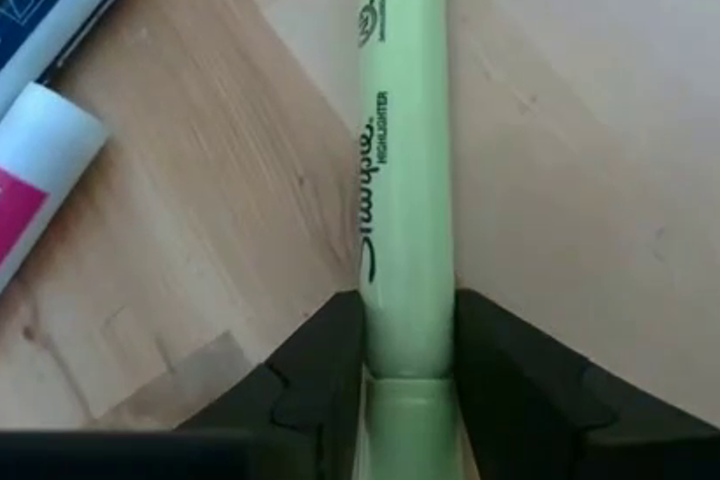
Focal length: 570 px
| jaw tip to the pale green highlighter near (402,163) distance | 3.1 centimetres. |
